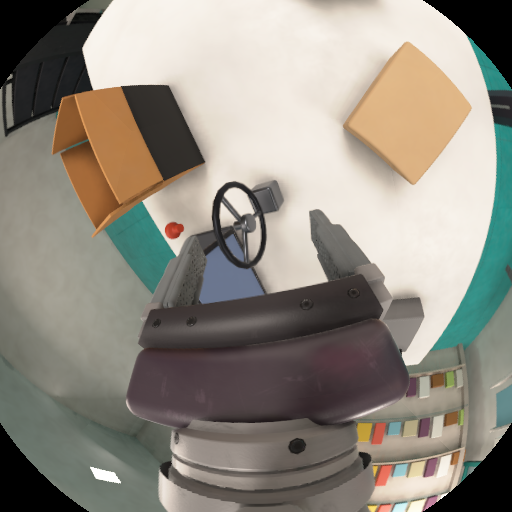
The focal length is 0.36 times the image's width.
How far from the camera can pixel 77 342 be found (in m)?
1.787

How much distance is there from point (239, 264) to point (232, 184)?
0.357 ft

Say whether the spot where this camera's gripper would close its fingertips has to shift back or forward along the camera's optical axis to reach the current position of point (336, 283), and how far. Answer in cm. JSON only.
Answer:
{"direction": "back", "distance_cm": 8.9}

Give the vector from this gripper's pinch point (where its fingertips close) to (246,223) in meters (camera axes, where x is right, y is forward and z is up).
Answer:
(-0.012, 0.092, 0.028)

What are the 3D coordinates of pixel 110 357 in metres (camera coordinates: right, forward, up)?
(-2.664, 2.260, -1.858)

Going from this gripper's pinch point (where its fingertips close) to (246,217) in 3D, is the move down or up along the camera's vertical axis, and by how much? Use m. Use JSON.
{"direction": "up", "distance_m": 0.036}

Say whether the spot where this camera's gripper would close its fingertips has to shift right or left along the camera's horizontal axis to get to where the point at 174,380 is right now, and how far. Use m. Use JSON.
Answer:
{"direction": "left", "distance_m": 0.024}

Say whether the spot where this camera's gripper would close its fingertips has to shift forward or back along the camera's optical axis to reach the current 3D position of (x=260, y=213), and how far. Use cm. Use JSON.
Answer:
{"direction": "forward", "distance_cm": 14.9}

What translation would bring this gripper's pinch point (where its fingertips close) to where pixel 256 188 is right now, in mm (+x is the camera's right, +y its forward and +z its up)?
(2, 165, 106)

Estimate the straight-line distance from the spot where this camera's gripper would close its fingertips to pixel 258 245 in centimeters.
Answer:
30.1

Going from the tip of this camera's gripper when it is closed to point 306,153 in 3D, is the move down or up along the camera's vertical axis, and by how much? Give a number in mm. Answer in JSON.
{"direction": "up", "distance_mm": 162}

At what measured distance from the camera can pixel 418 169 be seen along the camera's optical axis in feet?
0.496

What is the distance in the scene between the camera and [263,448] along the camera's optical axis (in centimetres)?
2.3

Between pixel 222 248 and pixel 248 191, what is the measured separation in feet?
0.371

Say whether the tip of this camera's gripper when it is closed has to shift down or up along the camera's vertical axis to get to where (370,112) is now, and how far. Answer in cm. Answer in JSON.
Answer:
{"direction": "up", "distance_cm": 15.1}

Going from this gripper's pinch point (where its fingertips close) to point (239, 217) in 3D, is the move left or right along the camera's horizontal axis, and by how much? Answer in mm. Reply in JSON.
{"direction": "left", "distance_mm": 21}

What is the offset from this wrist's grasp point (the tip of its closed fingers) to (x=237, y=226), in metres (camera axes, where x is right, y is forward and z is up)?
(-0.025, 0.109, 0.026)

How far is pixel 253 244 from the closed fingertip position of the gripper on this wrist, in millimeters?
304

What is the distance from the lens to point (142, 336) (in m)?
0.062

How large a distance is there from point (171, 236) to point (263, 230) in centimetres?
14.9
